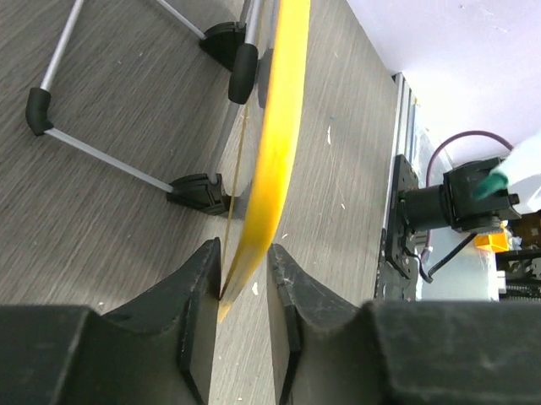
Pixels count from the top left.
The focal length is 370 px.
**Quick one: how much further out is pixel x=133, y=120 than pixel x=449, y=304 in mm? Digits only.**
212

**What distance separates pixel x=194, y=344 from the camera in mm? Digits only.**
83

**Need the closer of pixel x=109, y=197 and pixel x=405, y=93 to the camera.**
pixel x=109, y=197

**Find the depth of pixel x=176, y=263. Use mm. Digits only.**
250

